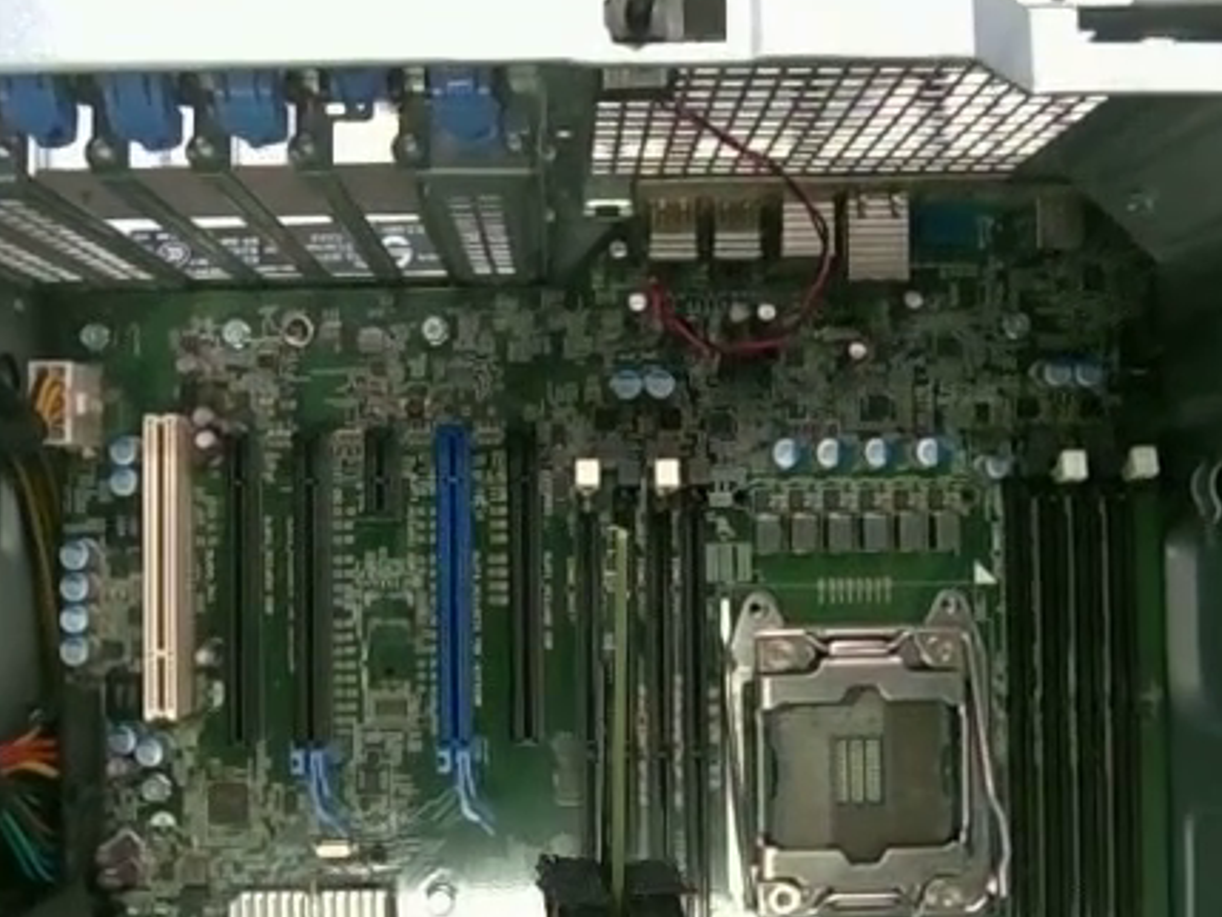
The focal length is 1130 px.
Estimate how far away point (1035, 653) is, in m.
0.33
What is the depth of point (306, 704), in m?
0.32
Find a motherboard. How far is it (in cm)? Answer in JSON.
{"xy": [462, 588], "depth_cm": 32.2}
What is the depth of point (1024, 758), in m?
0.32
